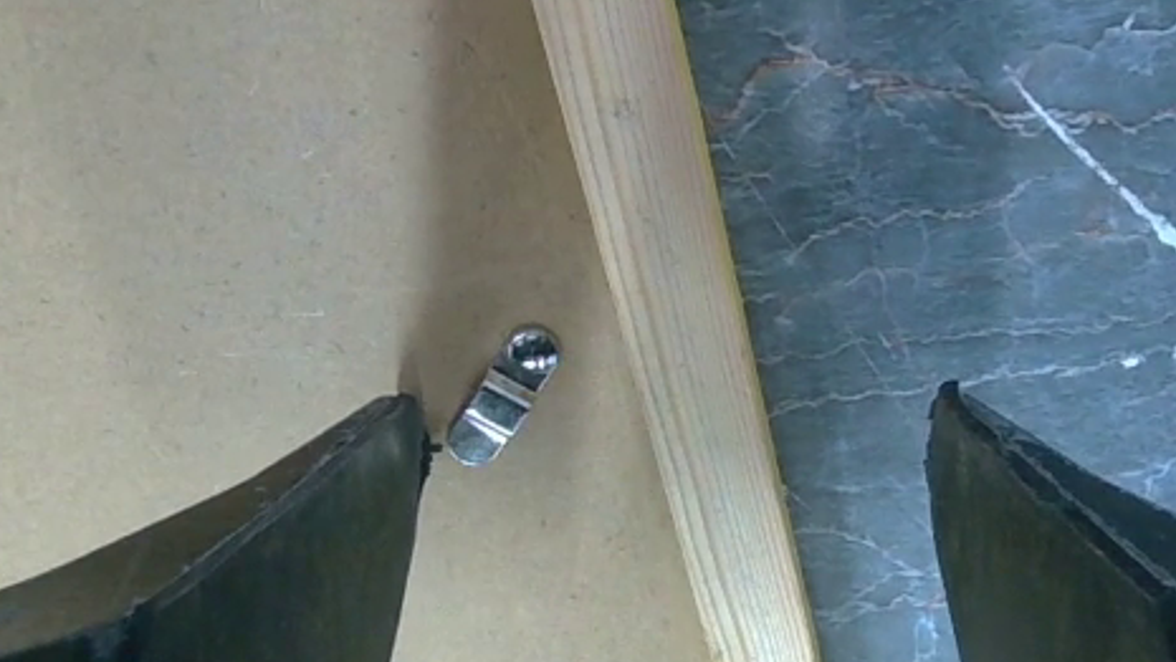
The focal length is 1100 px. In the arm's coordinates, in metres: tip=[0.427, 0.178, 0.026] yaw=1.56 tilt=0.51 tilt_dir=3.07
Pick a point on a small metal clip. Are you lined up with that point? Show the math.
Small metal clip: at (522, 367)
Going straight down, the gripper lands at: (672, 400)
Gap right in the image ≈ -0.021 m
Gap up in the image ≈ 0.004 m
Image right, in the arm's axes = (cos(yaw), sin(yaw)) = (cos(1.56), sin(1.56)) = (0.011, 1.000)
Image up, in the arm's axes = (-sin(yaw), cos(yaw)) = (-1.000, 0.011)
Move = gap right × image right + gap up × image up = -0.021 × (0.011, 1.000) + 0.004 × (-1.000, 0.011) = (-0.004, -0.021) m
New position = tip + move = (0.427, 0.178) + (-0.004, -0.021) = (0.423, 0.157) m
Length of the move = √((-0.004)² + (-0.021)²) = 0.021 m
Lined up (within 0.02 m)? 0.021 ≥ 0.02, so no
